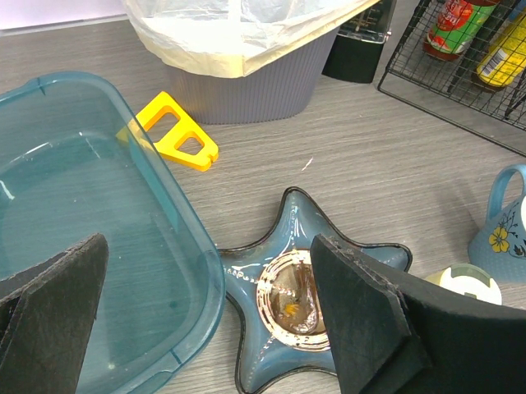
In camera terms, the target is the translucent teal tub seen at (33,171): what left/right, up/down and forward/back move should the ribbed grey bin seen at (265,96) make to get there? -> 30.1 centimetres to the left; 9.2 centimetres down; 2.3 centimetres forward
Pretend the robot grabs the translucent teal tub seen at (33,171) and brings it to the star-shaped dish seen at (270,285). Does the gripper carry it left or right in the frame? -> right
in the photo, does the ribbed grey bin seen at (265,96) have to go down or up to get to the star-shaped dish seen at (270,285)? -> down
